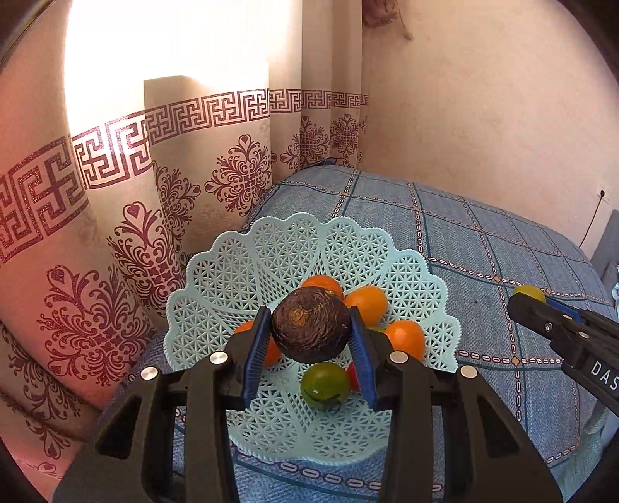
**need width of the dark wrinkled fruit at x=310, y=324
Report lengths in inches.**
I'd say 1.5in.

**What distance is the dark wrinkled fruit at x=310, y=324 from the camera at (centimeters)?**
Approximately 10.4cm.

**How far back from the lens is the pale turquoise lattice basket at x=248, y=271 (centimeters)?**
The pale turquoise lattice basket at x=248, y=271 sits about 22.0cm away.

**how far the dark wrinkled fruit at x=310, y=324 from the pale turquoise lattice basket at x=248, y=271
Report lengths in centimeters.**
They're about 13.0cm apart.

